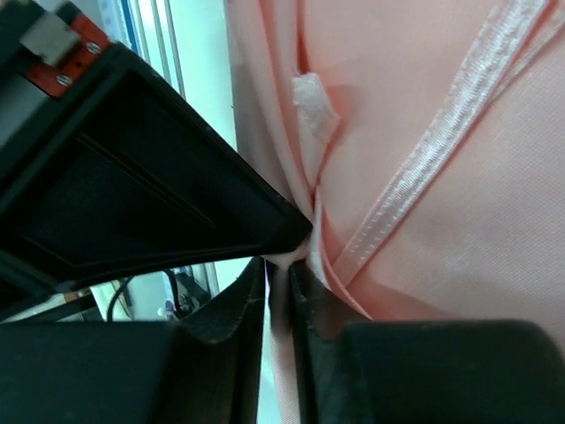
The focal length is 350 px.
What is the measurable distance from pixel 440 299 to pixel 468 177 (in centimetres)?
3.7

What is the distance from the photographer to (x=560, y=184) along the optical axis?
0.227ft

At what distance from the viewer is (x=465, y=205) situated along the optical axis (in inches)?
3.47

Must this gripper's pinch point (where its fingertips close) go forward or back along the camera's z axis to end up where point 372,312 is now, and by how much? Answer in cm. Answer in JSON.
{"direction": "back", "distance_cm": 2.6}

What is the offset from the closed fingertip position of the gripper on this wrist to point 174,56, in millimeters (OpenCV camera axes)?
(-59, -110, 46)

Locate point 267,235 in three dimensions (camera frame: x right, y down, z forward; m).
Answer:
(-0.005, 0.008, 0.122)

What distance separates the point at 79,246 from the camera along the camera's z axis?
0.099m

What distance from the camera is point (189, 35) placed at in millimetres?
176

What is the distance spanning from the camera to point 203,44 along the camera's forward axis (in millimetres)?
167

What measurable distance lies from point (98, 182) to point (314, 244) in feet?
0.252

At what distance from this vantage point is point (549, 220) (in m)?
0.073

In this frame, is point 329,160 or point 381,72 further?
point 329,160

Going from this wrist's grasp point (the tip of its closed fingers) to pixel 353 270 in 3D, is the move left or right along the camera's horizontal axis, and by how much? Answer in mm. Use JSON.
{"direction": "right", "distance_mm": 28}

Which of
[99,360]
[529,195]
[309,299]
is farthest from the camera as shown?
[309,299]

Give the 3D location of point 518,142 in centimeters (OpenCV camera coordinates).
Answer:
(5.1, -1.5, 7.4)

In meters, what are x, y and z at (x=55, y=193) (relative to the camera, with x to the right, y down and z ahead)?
(-0.061, -0.005, 0.092)

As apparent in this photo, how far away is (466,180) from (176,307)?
0.286m

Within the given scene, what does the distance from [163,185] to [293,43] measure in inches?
2.51

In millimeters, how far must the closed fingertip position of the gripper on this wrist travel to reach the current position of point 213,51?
102

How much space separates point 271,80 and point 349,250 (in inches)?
2.59

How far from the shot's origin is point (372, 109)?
0.104 meters

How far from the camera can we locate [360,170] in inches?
4.42

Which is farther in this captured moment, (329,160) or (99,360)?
(329,160)

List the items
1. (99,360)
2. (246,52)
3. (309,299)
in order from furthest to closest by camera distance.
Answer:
(246,52), (309,299), (99,360)

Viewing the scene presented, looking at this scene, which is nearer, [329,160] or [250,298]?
[250,298]

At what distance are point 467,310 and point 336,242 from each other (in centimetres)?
4.8

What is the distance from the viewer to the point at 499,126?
7.6 centimetres
